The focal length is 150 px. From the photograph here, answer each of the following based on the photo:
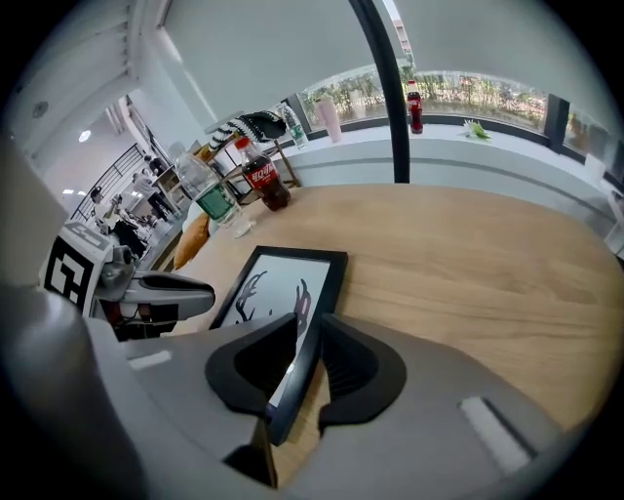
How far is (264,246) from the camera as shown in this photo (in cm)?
23.1

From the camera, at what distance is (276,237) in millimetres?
256

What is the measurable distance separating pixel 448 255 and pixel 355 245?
0.11 meters

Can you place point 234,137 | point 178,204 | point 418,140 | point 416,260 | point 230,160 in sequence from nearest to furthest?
point 416,260
point 418,140
point 234,137
point 230,160
point 178,204

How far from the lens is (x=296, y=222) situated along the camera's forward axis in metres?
0.26

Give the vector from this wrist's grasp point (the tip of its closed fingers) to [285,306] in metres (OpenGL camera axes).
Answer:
(-0.022, -0.015, -0.048)

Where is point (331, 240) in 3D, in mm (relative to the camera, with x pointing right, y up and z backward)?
(27, 5, -203)

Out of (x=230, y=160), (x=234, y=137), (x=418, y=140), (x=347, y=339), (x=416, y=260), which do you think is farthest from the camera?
(x=230, y=160)

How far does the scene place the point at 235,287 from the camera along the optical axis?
0.20m

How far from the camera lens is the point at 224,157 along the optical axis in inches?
53.18

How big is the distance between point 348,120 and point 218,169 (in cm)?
146.6

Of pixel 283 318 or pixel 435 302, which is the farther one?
pixel 435 302

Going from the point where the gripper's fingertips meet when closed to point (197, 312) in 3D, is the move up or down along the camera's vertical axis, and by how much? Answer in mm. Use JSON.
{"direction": "down", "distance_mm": 26}

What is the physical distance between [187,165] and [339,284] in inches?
12.36

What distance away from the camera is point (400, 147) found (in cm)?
32.4

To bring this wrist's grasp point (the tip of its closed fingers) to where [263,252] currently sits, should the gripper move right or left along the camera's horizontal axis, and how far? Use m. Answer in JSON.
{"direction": "left", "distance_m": 0.067}

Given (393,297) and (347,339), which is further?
(393,297)

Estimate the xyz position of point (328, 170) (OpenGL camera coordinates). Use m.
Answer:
(0.108, 0.477, -0.889)

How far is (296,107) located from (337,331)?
1.34 m

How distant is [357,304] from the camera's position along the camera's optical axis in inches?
5.38

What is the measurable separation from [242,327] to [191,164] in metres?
0.29

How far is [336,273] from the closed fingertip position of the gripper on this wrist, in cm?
6.3

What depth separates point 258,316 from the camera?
0.16 metres

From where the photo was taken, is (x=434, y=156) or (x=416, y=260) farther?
(x=434, y=156)

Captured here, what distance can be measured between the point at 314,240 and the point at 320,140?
102.2 centimetres

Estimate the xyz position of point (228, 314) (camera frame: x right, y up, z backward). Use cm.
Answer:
(-11.3, -9.7, -17.5)

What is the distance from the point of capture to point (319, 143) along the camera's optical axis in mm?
880
